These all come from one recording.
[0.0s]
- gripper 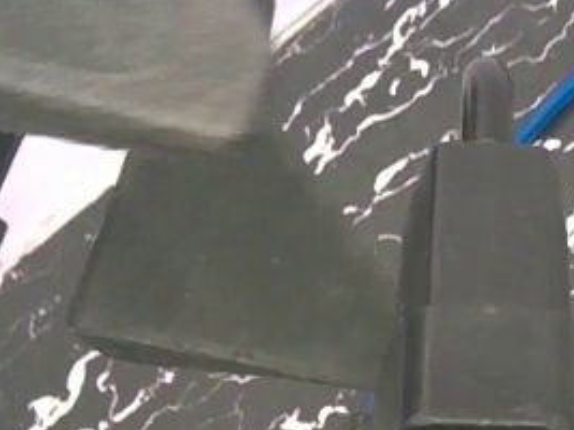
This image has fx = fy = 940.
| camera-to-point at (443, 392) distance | 10.0 centimeters |
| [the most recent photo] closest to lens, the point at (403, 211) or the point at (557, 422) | The point at (557, 422) |
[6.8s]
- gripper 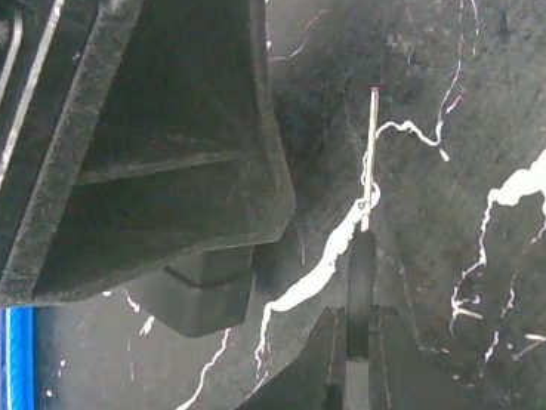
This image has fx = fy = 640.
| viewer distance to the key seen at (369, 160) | 18.3 centimeters |
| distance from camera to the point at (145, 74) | 11.2 centimeters |
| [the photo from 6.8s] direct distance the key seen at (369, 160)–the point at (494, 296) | 5.2 centimeters |
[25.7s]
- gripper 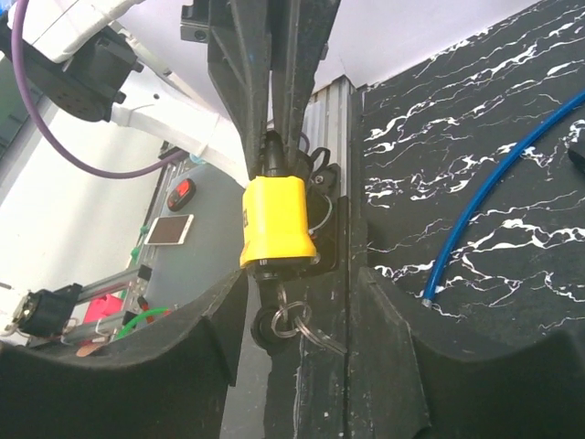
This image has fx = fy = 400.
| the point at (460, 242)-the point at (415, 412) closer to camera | The point at (415, 412) |
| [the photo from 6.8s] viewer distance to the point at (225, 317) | 18.3 centimeters |
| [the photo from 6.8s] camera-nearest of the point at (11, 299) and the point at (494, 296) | The point at (11, 299) |
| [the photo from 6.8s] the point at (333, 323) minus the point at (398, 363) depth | 2.6 centimeters |
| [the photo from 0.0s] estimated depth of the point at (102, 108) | 9.4 centimeters |
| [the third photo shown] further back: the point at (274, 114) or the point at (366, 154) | The point at (366, 154) |
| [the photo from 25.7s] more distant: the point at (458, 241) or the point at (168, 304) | The point at (168, 304) |
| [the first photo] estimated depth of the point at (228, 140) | 9.1 centimeters |
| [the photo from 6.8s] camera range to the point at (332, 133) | 18.9 centimeters |
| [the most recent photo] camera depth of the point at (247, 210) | 16.2 centimeters |
